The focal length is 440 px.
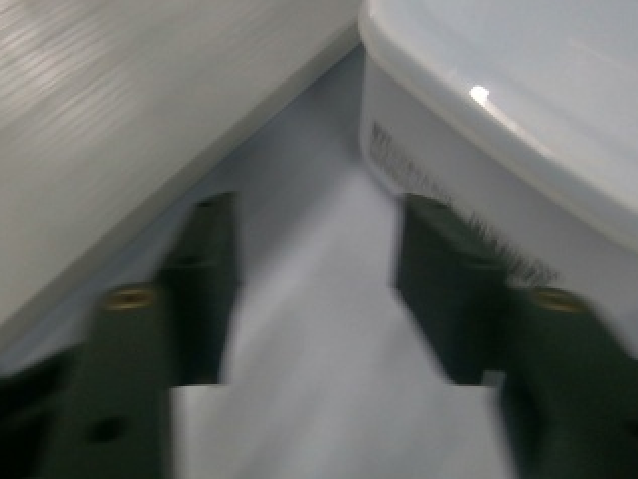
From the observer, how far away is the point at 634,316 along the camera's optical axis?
0.468 feet

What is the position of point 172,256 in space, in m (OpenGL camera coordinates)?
(-0.028, -0.003, -0.083)

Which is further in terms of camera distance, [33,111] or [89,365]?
[33,111]

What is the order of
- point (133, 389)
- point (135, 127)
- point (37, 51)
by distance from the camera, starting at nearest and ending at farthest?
point (133, 389)
point (135, 127)
point (37, 51)

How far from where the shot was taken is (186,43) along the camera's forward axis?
18.0cm

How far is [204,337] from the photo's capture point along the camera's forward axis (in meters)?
0.08

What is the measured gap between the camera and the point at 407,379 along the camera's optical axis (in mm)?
132

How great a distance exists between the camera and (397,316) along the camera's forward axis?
141 mm

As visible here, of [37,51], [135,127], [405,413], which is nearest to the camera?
[405,413]

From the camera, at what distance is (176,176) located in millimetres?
148

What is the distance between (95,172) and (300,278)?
0.08 metres

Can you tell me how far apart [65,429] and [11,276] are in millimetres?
104

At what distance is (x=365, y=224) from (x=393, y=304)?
31 mm

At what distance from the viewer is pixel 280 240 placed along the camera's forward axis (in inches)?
6.06

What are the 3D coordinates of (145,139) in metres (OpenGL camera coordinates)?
(-0.064, 0.036, -0.156)

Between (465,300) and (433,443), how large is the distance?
0.211ft

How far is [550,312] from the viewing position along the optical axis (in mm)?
73

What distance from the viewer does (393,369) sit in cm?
13.4

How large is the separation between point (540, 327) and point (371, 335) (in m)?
0.07

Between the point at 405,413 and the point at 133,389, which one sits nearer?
the point at 133,389

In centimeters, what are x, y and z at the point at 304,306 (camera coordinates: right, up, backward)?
(-0.5, -2.2, -14.3)

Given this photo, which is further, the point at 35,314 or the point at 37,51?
the point at 37,51

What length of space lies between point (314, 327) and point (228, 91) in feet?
0.31
